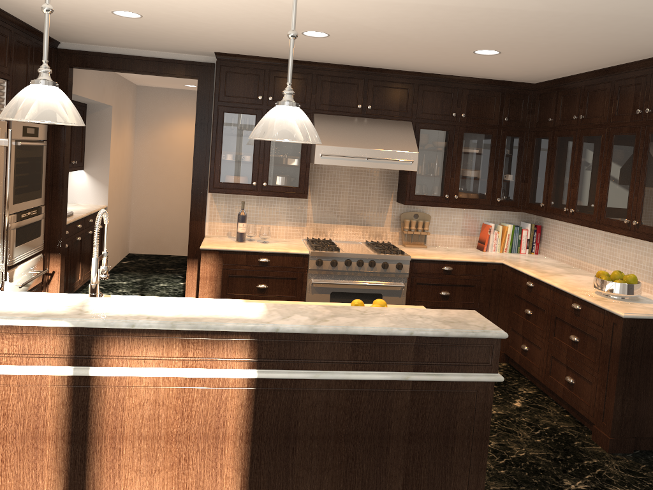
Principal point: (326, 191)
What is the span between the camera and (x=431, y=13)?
3.14m

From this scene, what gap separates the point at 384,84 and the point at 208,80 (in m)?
1.65

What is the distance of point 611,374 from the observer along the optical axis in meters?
3.62

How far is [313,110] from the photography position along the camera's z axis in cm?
516

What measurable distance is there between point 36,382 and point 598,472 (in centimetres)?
313

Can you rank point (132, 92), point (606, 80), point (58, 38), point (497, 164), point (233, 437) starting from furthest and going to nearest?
point (132, 92) > point (497, 164) > point (58, 38) > point (606, 80) > point (233, 437)

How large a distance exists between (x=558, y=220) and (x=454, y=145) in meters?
1.16

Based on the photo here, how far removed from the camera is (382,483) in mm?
2324

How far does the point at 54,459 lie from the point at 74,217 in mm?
4131

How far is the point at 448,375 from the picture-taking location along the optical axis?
2.30 m

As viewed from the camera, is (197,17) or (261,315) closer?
(261,315)

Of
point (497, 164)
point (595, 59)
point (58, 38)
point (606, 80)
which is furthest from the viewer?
point (497, 164)

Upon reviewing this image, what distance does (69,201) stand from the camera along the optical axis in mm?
7097

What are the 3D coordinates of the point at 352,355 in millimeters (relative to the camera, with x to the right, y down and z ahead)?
(106, 656, 2261)

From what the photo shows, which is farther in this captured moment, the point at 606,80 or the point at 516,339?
the point at 516,339

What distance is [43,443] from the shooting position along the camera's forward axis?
212 cm

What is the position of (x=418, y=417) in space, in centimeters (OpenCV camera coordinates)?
(38, 93, 232)

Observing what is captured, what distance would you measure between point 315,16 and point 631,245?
3032 millimetres

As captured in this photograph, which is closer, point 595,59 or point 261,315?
point 261,315

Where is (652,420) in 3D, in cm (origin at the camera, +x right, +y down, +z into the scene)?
(211, 148, 364)

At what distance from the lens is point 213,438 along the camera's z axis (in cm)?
221

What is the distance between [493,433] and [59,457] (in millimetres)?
2733

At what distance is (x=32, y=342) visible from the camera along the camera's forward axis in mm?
2082
